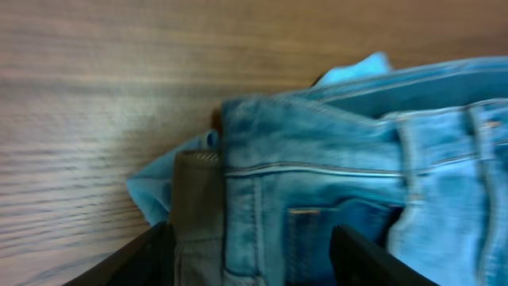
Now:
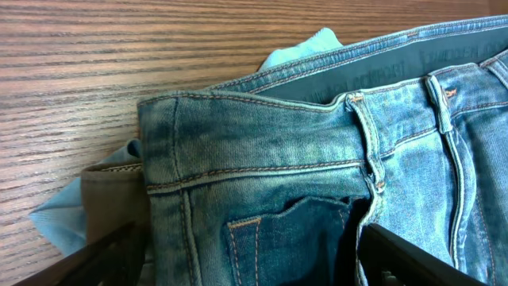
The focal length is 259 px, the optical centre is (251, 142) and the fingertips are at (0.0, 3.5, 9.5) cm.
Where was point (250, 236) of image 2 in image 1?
[305, 223]
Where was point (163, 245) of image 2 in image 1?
[234, 217]
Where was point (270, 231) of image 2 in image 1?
[322, 222]
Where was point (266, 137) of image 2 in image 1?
[324, 141]
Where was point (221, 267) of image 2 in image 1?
[279, 244]
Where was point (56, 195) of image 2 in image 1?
[145, 168]
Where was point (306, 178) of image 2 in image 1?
[355, 180]
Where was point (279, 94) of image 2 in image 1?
[336, 106]
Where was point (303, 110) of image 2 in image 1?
[356, 123]
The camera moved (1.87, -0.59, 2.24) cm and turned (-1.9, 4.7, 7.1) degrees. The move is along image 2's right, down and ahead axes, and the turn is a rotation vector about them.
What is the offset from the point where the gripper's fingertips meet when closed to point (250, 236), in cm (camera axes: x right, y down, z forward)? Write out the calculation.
Same point in image 1: (305, 223)
Lens distortion: small
With the camera's turn undone = (305, 223) rotated by (1.9, -4.7, -7.1) degrees = (292, 207)
Shift in x = 292 - 250 = 42 px
Pixels from centre = 292 - 251 = 41 px
Depth = (focal length × move right - pixels from centre × move ahead) / shift = (259 × 1.87 - 41 × 2.24) / 42 = (484.33 - 91.84) / 42 = 392.49 / 42 = 9.3 cm
Right of the camera = (x - centre x) × depth / focal length = (250 - 251) × 9.3 / 259 = 0.0 cm
Down from the camera = (y - centre y) × depth / focal length = (236 - 142) × 9.3 / 259 = 3.4 cm
From the fingertips = (right, down, depth) - fingertips = (0.0, 3.4, 9.3) - (0.0, 3.5, 9.5) = (0.0, -0.1, -0.2) cm
If I closed now, would that point be between the fingertips? yes
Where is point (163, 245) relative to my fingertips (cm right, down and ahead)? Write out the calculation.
Same point in image 1: (234, 217)
Lens distortion: small
With the camera's turn undone = (234, 217) rotated by (1.9, -4.7, -7.1) degrees = (222, 211)
Shift in x = 222 - 163 = 59 px
Pixels from centre = 222 - 251 = -29 px
Depth = (focal length × move right - pixels from centre × move ahead) / shift = (259 × 1.87 - (-29) × 2.24) / 59 = (484.33 - (-64.96)) / 59 = 549.29 / 59 = 9.3 cm
Right of the camera = (x - centre x) × depth / focal length = (163 - 251) × 9.3 / 259 = -3.2 cm
Down from the camera = (y - centre y) × depth / focal length = (245 - 142) × 9.3 / 259 = 3.7 cm
From the fingertips = (right, down, depth) - fingertips = (-3.2, 3.7, 9.3) - (0.0, 3.5, 9.5) = (-3.2, 0.2, -0.2) cm
If I closed now, would that point be between the fingertips? maybe
